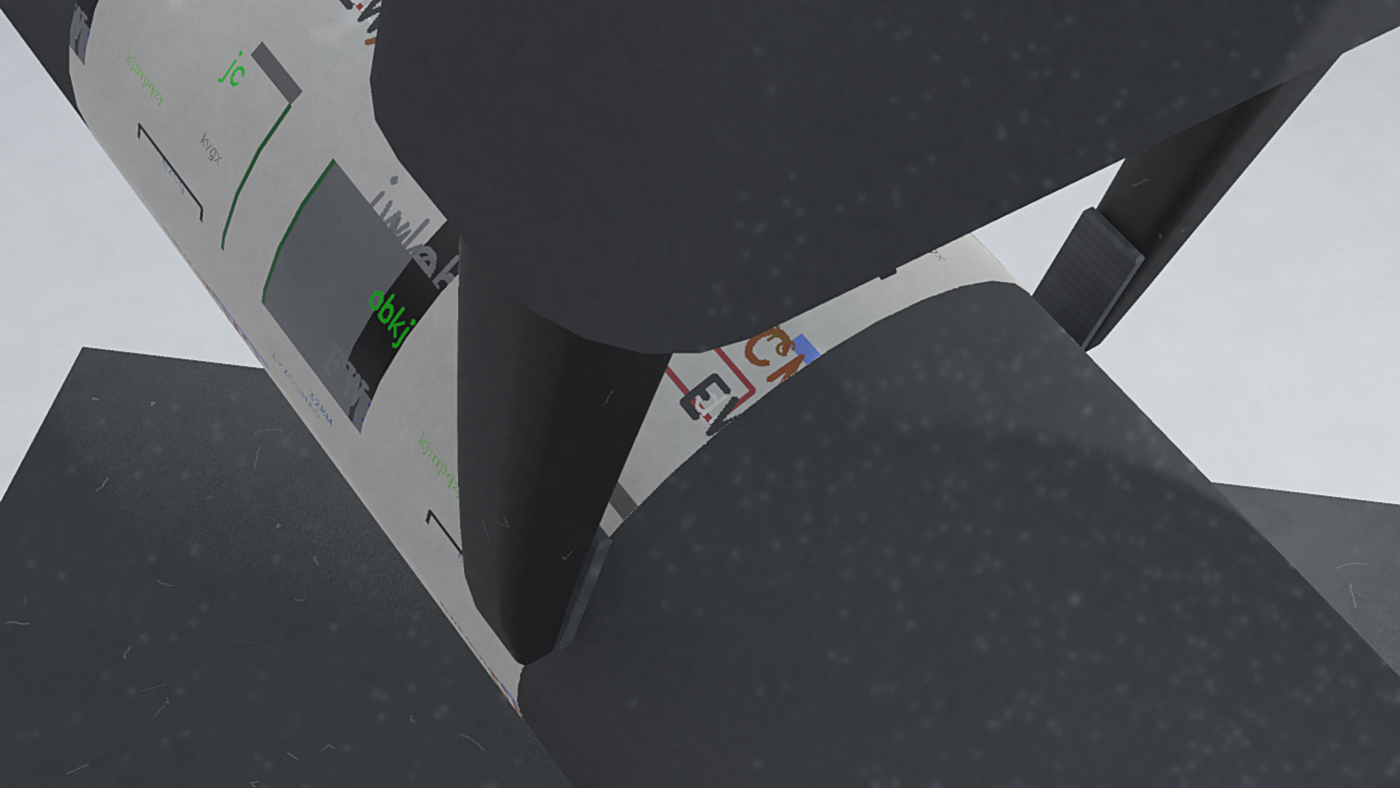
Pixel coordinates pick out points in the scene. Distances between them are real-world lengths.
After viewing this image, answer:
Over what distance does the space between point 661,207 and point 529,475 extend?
5.1cm

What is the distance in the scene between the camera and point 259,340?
25.2 centimetres

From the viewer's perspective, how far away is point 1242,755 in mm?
189

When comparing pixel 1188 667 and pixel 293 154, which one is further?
pixel 293 154

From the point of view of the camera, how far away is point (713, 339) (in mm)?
133

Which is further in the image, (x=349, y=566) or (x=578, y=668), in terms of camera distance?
(x=349, y=566)

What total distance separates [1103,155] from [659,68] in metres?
0.06

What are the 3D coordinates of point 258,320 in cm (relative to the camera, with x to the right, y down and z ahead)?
(-6.0, -1.0, 24.8)

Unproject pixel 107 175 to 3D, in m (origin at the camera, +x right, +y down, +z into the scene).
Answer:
(-0.601, -0.222, 1.864)

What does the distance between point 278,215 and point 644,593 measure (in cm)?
7.2

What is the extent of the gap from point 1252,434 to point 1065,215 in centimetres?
30.9

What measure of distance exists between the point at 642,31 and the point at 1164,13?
0.05 m

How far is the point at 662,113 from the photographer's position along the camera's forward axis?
0.11 meters

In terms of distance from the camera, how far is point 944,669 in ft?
0.64

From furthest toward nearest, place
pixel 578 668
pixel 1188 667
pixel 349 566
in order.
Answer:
pixel 349 566, pixel 578 668, pixel 1188 667

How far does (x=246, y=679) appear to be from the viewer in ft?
1.78

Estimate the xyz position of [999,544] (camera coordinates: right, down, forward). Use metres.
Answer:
(0.032, 0.016, 0.199)

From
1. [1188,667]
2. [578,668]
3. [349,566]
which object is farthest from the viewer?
[349,566]

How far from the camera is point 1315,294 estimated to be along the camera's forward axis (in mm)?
1724

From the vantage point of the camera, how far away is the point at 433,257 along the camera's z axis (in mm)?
223

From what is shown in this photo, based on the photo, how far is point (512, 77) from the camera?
0.12 meters

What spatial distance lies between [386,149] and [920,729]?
0.10m

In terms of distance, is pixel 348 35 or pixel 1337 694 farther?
pixel 348 35
